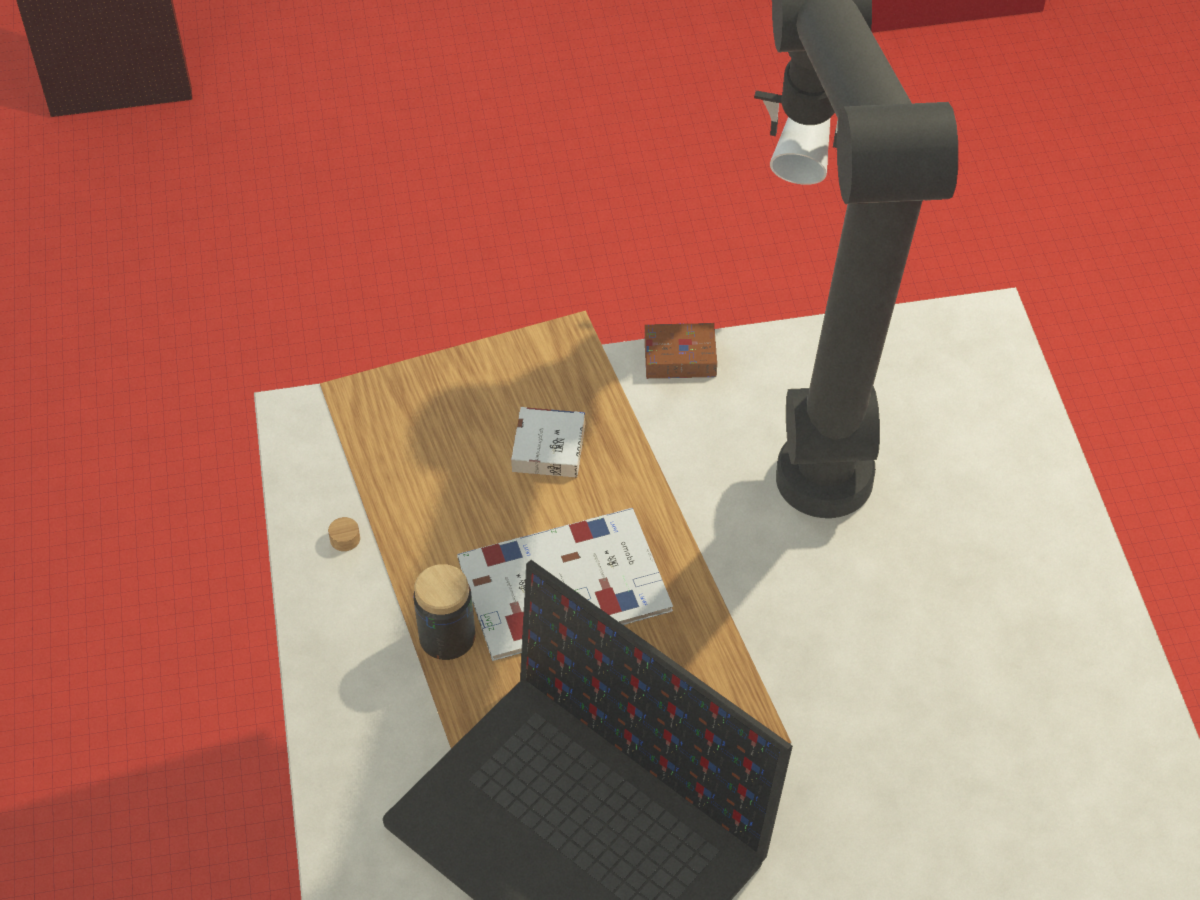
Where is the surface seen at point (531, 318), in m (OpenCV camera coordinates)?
(-0.124, -0.237, 3.660)

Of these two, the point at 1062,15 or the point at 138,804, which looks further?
the point at 1062,15

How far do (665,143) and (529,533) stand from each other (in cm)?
165.9

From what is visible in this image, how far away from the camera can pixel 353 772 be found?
88.52 inches

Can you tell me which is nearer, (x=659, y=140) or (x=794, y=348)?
(x=794, y=348)

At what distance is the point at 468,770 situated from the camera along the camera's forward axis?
223.3cm

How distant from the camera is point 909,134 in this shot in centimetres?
186.4

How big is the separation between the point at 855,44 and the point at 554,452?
67.2 cm

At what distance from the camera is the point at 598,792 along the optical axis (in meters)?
2.215

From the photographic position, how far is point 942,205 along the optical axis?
12.559 ft

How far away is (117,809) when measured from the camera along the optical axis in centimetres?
306.3

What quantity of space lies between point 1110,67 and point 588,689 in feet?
7.728

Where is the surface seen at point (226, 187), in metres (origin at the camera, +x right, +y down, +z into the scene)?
(-0.712, -0.500, 3.866)

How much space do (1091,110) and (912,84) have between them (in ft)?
1.157

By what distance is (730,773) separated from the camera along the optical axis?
210.7cm

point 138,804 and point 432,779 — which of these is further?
point 138,804

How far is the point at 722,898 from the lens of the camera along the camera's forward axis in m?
2.139
